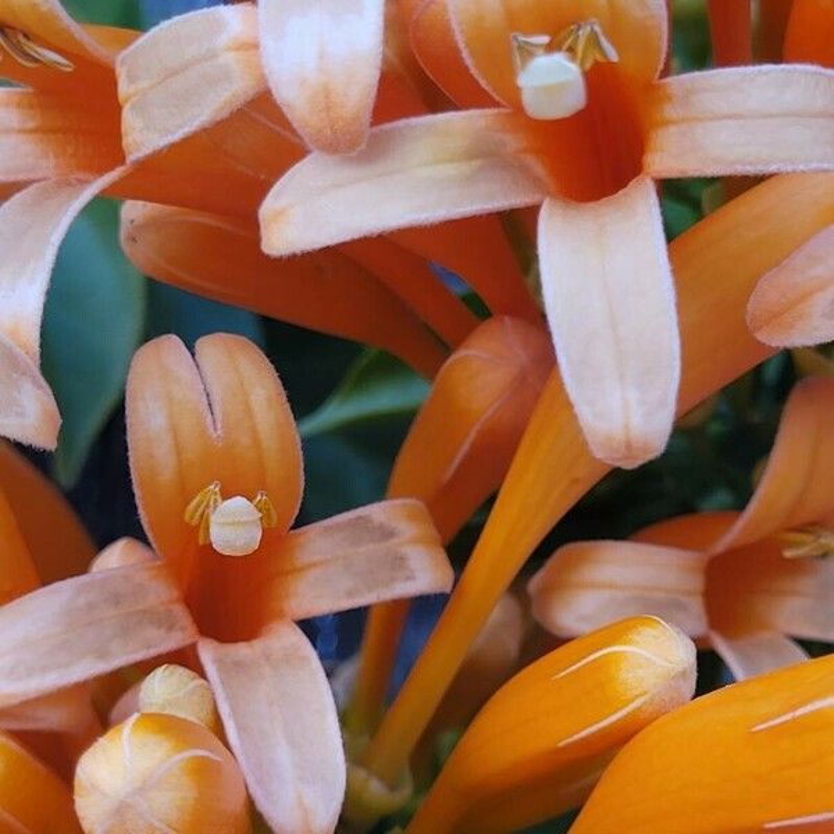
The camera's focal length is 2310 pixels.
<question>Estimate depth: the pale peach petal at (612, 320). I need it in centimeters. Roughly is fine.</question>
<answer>12</answer>
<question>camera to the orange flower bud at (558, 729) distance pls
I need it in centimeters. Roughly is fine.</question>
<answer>13</answer>
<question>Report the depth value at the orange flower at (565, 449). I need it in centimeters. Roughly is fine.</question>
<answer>14</answer>
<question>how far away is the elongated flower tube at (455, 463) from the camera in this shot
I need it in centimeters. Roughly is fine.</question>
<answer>15</answer>
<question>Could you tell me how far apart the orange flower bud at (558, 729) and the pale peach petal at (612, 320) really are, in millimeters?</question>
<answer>24</answer>
